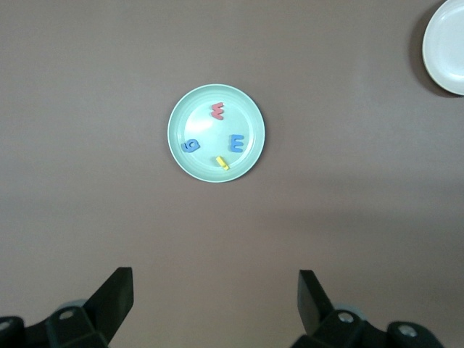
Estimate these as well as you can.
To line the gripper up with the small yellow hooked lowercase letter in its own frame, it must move 2.4 inches up.
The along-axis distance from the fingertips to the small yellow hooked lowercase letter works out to 17.1 inches.
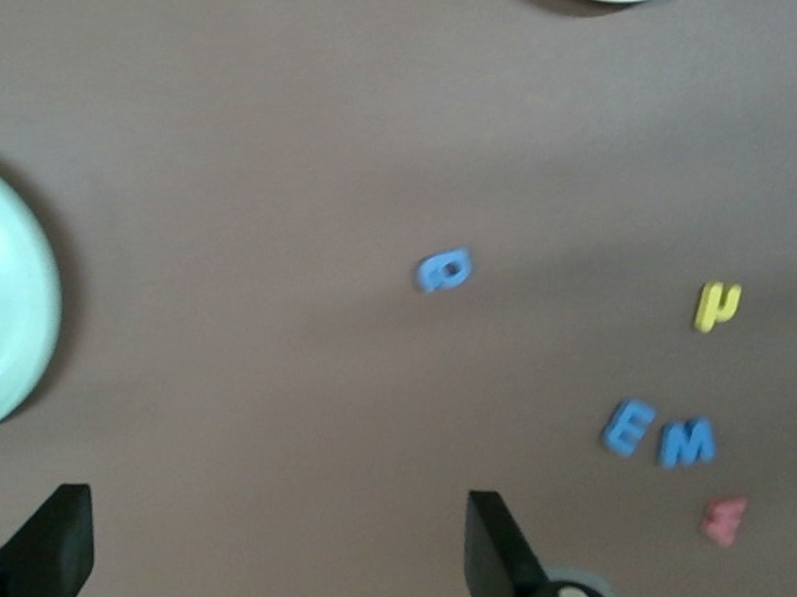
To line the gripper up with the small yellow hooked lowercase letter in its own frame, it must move 0.7 inches up.
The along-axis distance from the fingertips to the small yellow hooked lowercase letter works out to 11.7 inches.
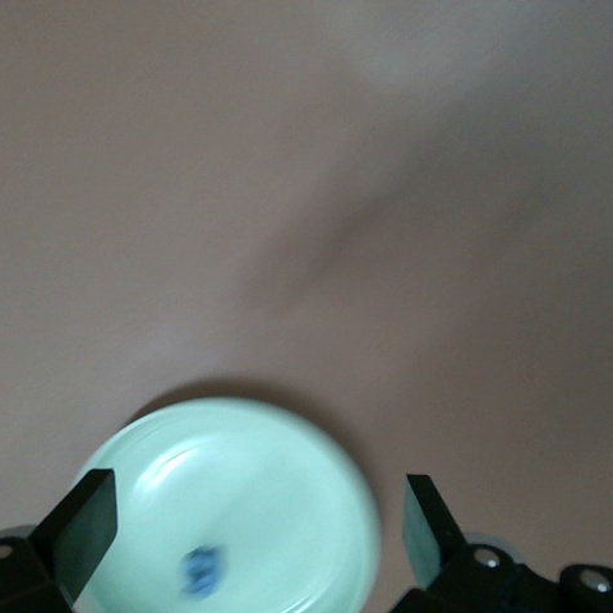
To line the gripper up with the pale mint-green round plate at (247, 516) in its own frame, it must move 3.6 inches down.
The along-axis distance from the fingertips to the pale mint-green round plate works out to 6.4 inches.
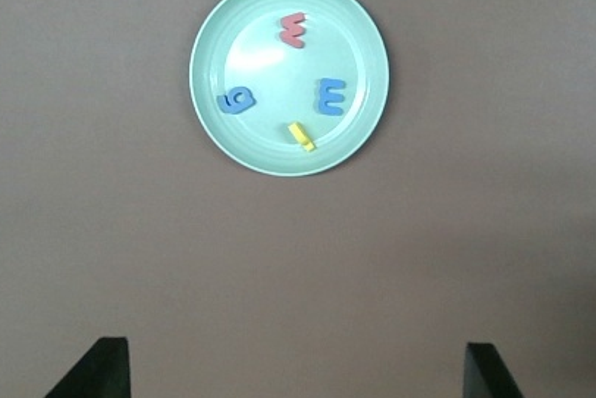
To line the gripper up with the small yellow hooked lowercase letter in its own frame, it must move 2.1 inches up.
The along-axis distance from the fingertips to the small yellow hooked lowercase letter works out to 16.8 inches.
